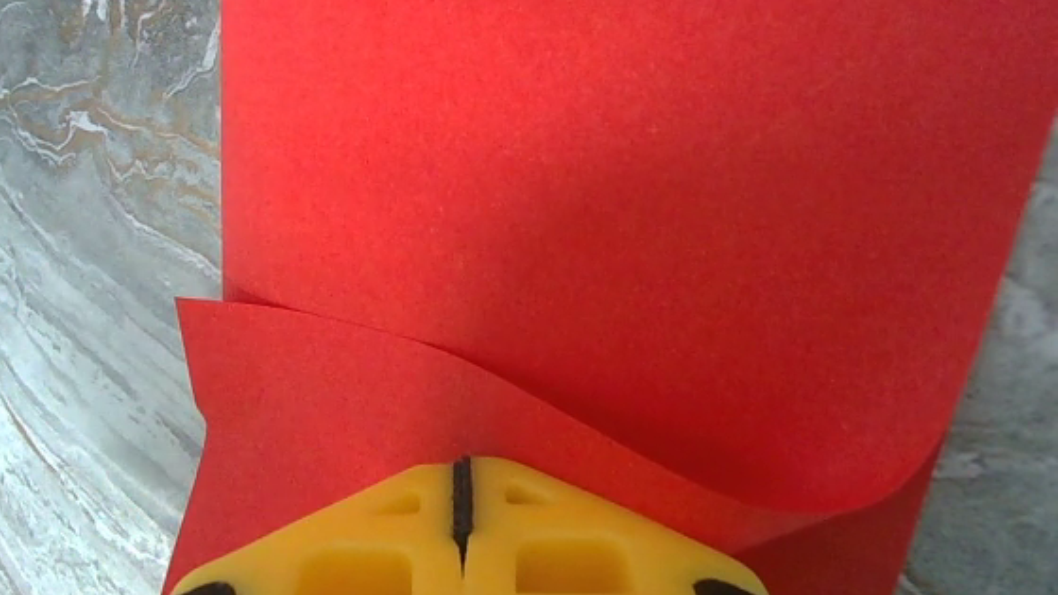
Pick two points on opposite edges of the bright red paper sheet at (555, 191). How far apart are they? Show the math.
Real size ≈ 9.4 cm
Edges: (223, 165), (1012, 227)
Apparent size = √((1012 − 223)² + (227 − 165)²) = 791 px
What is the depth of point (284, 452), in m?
0.115
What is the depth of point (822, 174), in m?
0.068
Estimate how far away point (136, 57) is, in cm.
11.9
